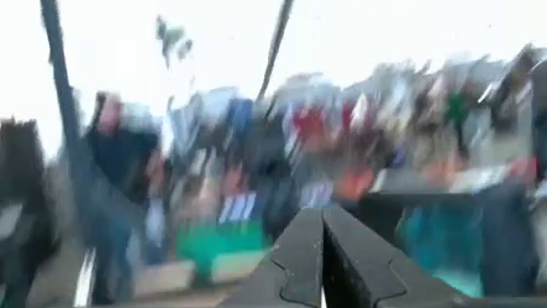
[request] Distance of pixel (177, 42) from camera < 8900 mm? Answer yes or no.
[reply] yes
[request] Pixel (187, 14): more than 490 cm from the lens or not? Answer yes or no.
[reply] no
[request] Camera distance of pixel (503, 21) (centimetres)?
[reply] around 455.7 cm
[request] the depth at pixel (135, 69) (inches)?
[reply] around 136.1 in
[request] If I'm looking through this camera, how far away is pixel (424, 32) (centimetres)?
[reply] around 473.1 cm
